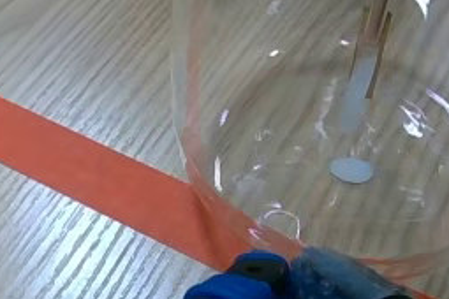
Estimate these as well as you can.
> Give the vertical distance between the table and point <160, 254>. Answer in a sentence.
Relative to the table, the height of point <160, 254> is 0.000 meters.
